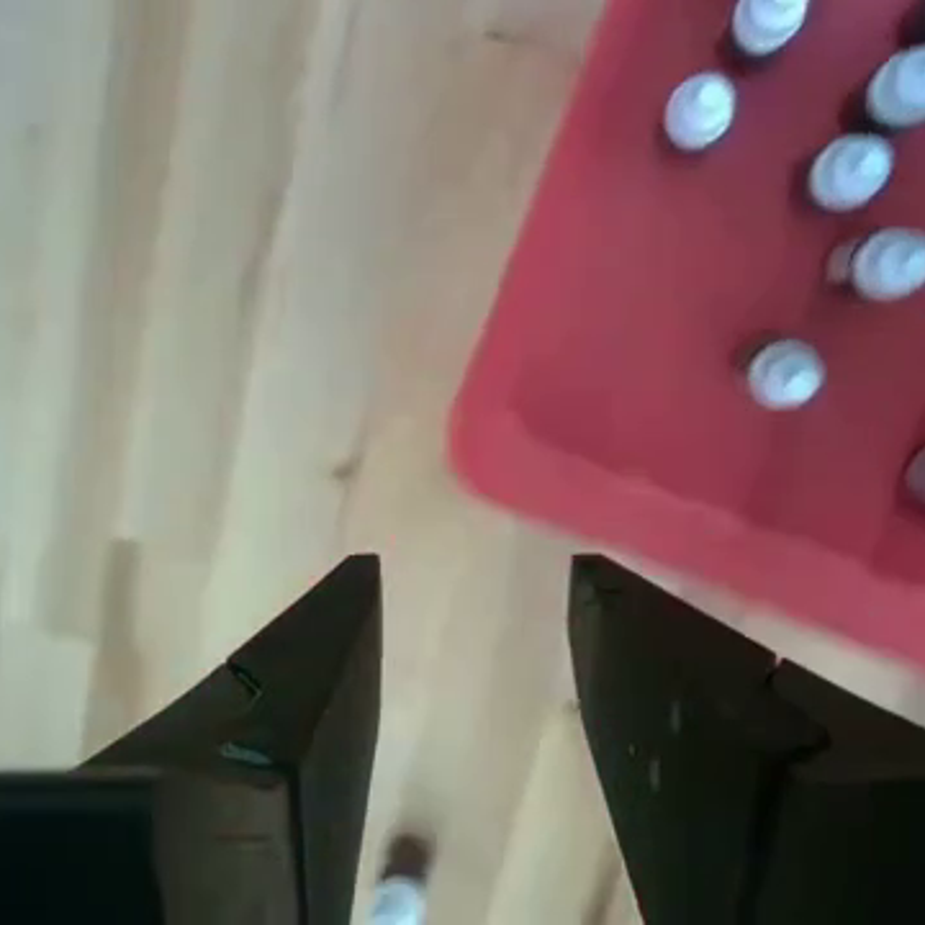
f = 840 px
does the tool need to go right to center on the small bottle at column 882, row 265 yep
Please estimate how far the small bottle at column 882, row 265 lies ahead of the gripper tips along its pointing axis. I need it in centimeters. 13.3cm
